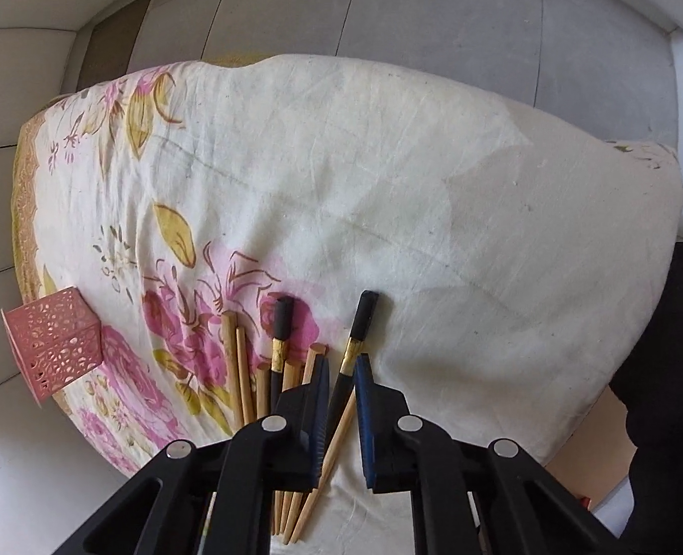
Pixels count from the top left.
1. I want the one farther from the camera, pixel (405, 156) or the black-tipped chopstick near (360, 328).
It would be the black-tipped chopstick near (360, 328).
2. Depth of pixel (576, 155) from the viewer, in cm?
Depth: 8 cm.
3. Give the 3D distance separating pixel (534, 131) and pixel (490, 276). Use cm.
Looks like 6 cm.
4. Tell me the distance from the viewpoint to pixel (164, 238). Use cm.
That's 17 cm.
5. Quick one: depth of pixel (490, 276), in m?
Looks like 0.11 m.
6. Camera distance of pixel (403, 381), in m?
0.13 m.
